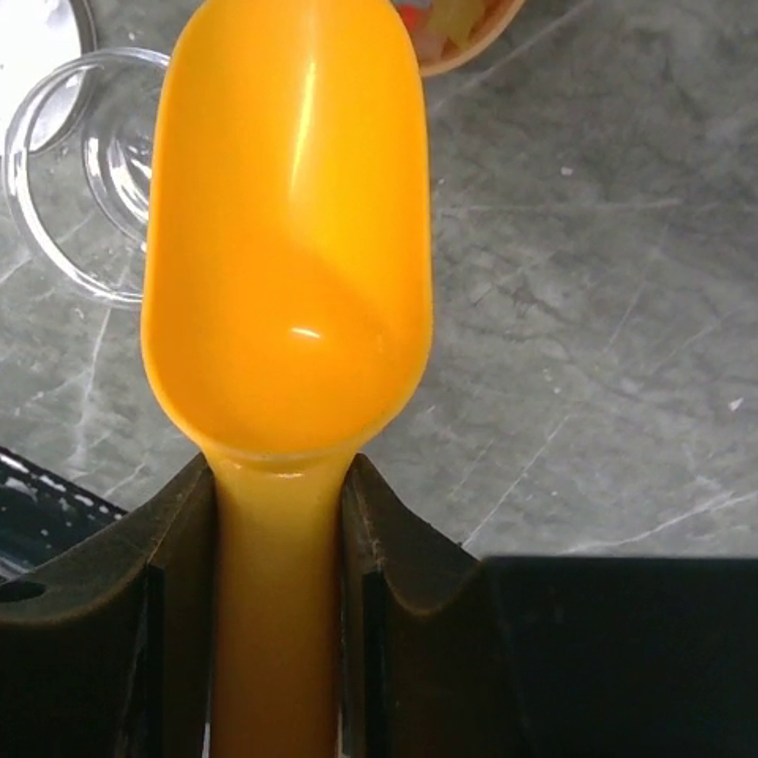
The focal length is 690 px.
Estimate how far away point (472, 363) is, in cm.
30.6
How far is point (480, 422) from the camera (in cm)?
31.8
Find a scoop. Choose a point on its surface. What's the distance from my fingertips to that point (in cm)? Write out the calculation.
Where the fingertips would meet: pixel (285, 462), depth ≈ 14.9 cm
Scoop: pixel (340, 243), depth ≈ 13.7 cm
Ahead = object depth − fingertip depth = 13.7 − 14.9 = -1.2 cm
Right of the fingertips ≈ 1.1 cm
Down from the fingertips ≈ -4.5 cm
Distance = √(ahead² + right² + down²) = √((-1.2)² + 1.1² + (-4.5)²) = 4.8 cm
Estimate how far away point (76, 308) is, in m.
0.308
